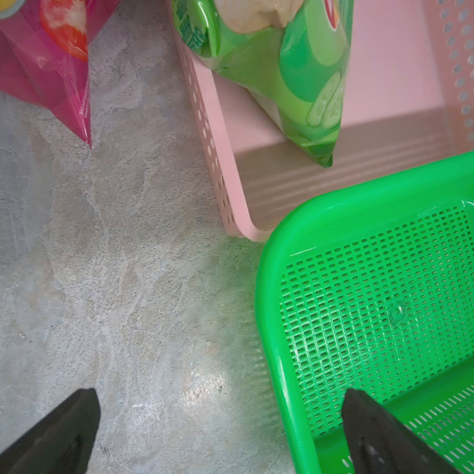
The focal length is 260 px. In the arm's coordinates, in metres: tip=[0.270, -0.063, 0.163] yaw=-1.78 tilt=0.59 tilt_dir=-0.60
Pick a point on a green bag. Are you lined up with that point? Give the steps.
Green bag: at (277, 46)
Going straight down, the gripper lands at: (181, 317)
Gap right in the image ≈ 0.035 m
Gap up in the image ≈ 0.148 m
Image right, in the arm's axes = (cos(yaw), sin(yaw)) = (cos(-1.78), sin(-1.78)) = (-0.208, -0.978)
Image up, in the arm's axes = (-sin(yaw), cos(yaw)) = (0.978, -0.208)
Move = gap right * image right + gap up * image up = 0.035 * (-0.208, -0.978) + 0.148 * (0.978, -0.208) = (0.137, -0.065) m
Goal = tip + move = (0.270, -0.063) + (0.137, -0.065) = (0.407, -0.128) m
Length of the move = sqrt(0.137^2 + (-0.065)^2) = 0.152 m
Lined up (within 0.02 m)? 0.152 >= 0.02, so no
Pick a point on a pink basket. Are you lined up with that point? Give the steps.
Pink basket: at (433, 104)
Going straight down, the gripper lands at: (181, 317)
Gap right in the image ≈ 0.299 m
Gap up in the image ≈ 0.226 m
Image right, in the arm's axes = (cos(yaw), sin(yaw)) = (cos(-1.78), sin(-1.78)) = (-0.208, -0.978)
Image up, in the arm's axes = (-sin(yaw), cos(yaw)) = (0.978, -0.208)
Move = gap right * image right + gap up * image up = 0.299 * (-0.208, -0.978) + 0.226 * (0.978, -0.208) = (0.159, -0.339) m
Goal = tip + move = (0.270, -0.063) + (0.159, -0.339) = (0.429, -0.402) m
Length of the move = sqrt(0.159^2 + (-0.339)^2) = 0.374 m
Lined up (within 0.02 m)? 0.374 >= 0.02, so no
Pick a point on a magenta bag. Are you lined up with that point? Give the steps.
Magenta bag: at (14, 43)
Going straight down, the gripper lands at: (181, 317)
Gap right in the image ≈ -0.098 m
Gap up in the image ≈ 0.153 m
Image right, in the arm's axes = (cos(yaw), sin(yaw)) = (cos(-1.78), sin(-1.78)) = (-0.208, -0.978)
Image up, in the arm's axes = (-sin(yaw), cos(yaw)) = (0.978, -0.208)
Move = gap right * image right + gap up * image up = -0.098 * (-0.208, -0.978) + 0.153 * (0.978, -0.208) = (0.170, 0.064) m
Goal = tip + move = (0.270, -0.063) + (0.170, 0.064) = (0.440, 0.001) m
Length of the move = sqrt(0.170^2 + 0.064^2) = 0.182 m
Lined up (within 0.02 m)? 0.182 >= 0.02, so no
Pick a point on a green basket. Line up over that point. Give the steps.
Green basket: at (433, 297)
Going straight down, the gripper lands at: (181, 317)
Gap right in the image ≈ 0.286 m
Gap up in the image ≈ 0.010 m
Image right, in the arm's axes = (cos(yaw), sin(yaw)) = (cos(-1.78), sin(-1.78)) = (-0.208, -0.978)
Image up, in the arm's axes = (-sin(yaw), cos(yaw)) = (0.978, -0.208)
Move = gap right * image right + gap up * image up = 0.286 * (-0.208, -0.978) + 0.010 * (0.978, -0.208) = (-0.050, -0.282) m
Goal = tip + move = (0.270, -0.063) + (-0.050, -0.282) = (0.220, -0.345) m
Length of the move = sqrt((-0.050)^2 + (-0.282)^2) = 0.286 m
Already lined up (within 0.02 m)? 0.286 >= 0.02, so no
